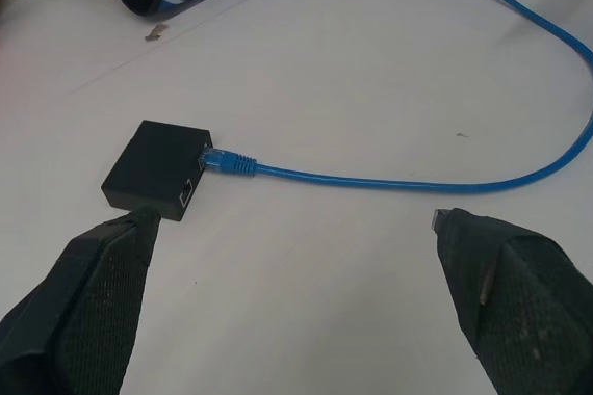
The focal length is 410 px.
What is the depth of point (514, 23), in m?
0.323
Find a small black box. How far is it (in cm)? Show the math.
Position in the image: (157, 170)
Edges: (120, 154), (198, 181)
Apparent size = √((198 - 120)² + (181 - 154)²) = 83 px
True size ≈ 4.9 cm
Depth = focal length · true size / apparent size = 410 · 4.9 / 83 = 24.2 cm
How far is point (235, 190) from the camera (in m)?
0.237
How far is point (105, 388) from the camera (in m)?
0.070
